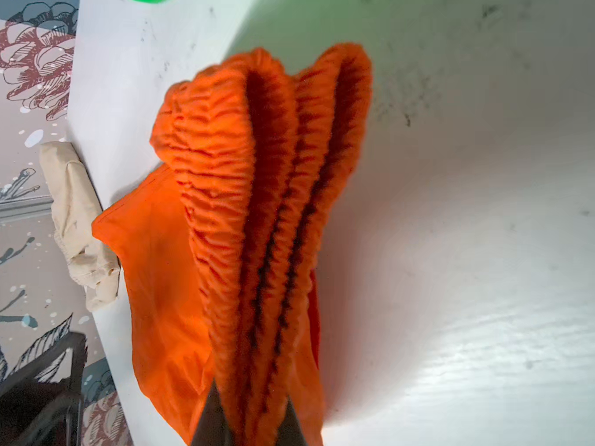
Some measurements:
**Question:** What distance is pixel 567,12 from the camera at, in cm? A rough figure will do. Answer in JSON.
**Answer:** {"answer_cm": 12}

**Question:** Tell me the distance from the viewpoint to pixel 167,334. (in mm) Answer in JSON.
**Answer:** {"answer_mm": 370}

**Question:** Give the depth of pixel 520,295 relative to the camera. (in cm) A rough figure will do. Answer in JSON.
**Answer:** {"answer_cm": 15}

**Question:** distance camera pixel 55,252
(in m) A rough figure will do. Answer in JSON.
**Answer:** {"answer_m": 0.77}

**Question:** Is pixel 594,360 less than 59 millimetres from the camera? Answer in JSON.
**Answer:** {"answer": false}

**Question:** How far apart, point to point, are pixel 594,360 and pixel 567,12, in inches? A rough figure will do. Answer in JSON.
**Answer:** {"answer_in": 5}

